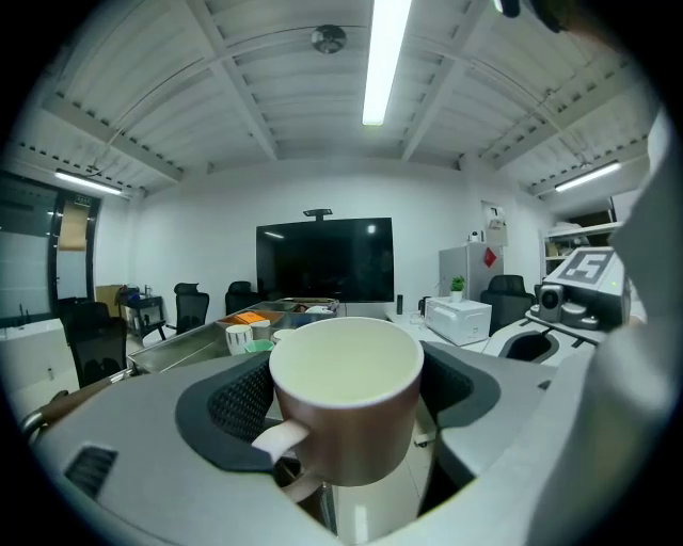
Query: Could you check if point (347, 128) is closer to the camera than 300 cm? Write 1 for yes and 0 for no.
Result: 1
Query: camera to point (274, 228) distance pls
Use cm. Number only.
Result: 137.7
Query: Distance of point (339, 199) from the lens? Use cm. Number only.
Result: 185.9
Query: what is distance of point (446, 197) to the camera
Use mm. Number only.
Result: 1859
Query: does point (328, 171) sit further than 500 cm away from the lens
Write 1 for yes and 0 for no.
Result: 0
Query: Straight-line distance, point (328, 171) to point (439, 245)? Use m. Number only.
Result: 1.700
